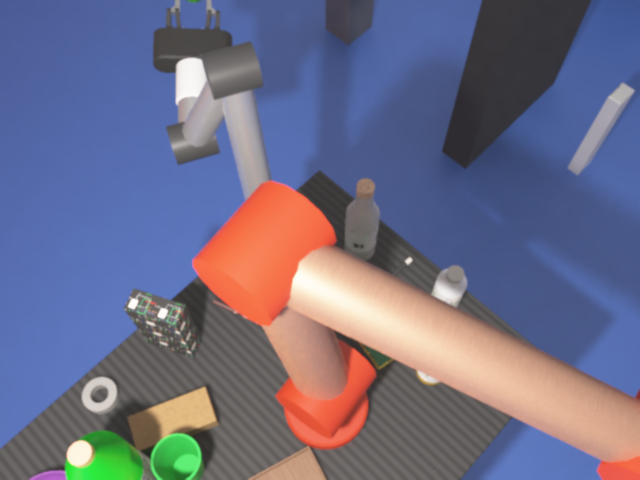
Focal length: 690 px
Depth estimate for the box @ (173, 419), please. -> From the lens, the box @ (173, 419) is about 1164 mm away.
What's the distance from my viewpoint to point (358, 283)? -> The z-distance from the camera to point (358, 283) is 739 mm.
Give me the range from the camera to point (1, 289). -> Relative to the camera, point (1, 289) sits at a depth of 2274 mm.
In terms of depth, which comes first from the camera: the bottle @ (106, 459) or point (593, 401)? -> Between the bottle @ (106, 459) and point (593, 401), the lens is nearest to point (593, 401).
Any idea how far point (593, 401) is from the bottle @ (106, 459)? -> The straight-line distance between point (593, 401) and the bottle @ (106, 459) is 614 mm.
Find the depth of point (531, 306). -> Along the camera's viewing axis, point (531, 306) is 2234 mm out.
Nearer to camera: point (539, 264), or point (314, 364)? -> Between point (539, 264) and point (314, 364), the one more in the foreground is point (314, 364).
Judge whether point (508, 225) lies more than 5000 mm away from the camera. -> Nope
